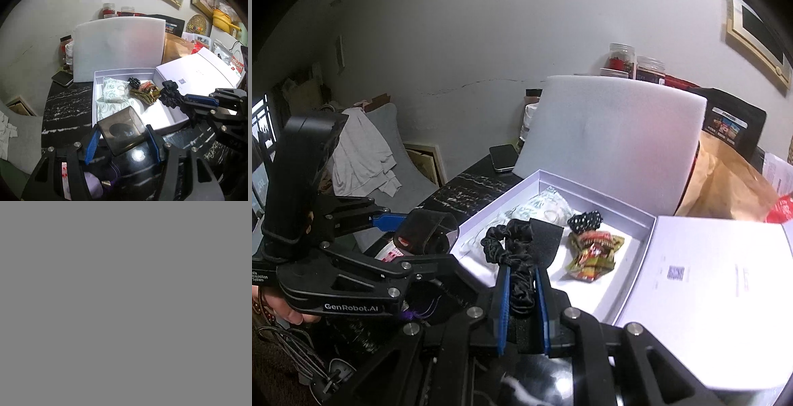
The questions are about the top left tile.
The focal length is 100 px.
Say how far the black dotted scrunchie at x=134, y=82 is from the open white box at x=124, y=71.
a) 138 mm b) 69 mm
b
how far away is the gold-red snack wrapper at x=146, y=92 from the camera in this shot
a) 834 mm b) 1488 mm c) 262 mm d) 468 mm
c
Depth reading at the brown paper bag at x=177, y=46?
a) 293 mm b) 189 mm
a
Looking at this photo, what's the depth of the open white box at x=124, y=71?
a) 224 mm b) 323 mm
b
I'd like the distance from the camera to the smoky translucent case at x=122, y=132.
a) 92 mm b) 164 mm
a
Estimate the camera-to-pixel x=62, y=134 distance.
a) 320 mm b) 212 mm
b
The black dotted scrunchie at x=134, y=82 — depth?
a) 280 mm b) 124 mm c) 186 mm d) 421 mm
a
